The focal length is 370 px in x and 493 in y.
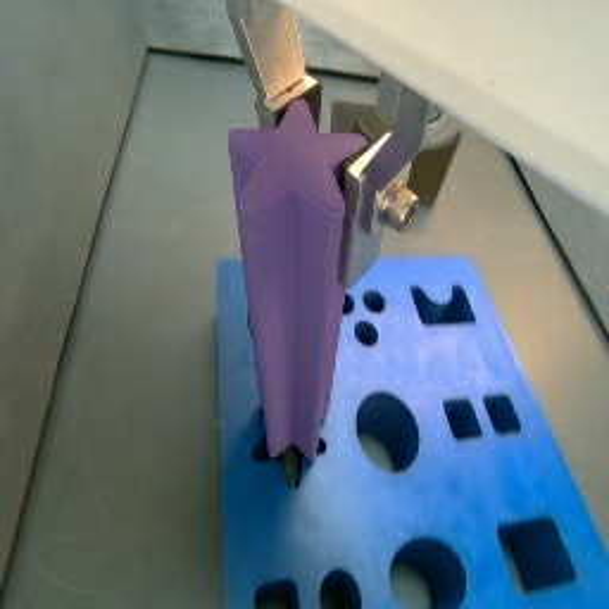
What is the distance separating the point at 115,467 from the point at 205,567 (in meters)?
0.082

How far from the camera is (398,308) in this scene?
0.297 metres

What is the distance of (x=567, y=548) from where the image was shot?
0.729ft

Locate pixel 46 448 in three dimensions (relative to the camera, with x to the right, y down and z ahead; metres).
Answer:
(-0.174, 0.074, 0.256)

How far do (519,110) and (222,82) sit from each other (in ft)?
1.737

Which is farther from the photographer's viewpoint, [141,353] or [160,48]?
[160,48]

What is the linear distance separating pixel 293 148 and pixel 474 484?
0.200 meters

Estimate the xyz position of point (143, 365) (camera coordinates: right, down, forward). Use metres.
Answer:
(-0.123, 0.035, 0.297)

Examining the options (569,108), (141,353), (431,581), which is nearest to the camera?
(569,108)

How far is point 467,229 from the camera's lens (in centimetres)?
44.2

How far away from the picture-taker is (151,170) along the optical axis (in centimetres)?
41.3

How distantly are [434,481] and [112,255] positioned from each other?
30.6 centimetres

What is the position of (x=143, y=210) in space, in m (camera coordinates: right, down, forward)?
(-0.157, -0.074, 0.381)

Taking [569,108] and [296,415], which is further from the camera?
[296,415]

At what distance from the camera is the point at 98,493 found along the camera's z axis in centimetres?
24.7

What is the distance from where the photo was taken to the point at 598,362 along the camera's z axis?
0.367 meters

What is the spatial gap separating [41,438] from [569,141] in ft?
1.025

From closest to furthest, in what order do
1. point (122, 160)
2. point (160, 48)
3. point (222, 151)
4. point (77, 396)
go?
1. point (77, 396)
2. point (122, 160)
3. point (222, 151)
4. point (160, 48)

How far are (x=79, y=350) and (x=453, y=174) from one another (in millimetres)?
459

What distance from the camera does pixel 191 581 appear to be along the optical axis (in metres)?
0.230

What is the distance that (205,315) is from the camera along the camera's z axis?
1.079 feet

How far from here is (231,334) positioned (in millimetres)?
263

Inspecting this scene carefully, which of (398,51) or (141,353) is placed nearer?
(398,51)
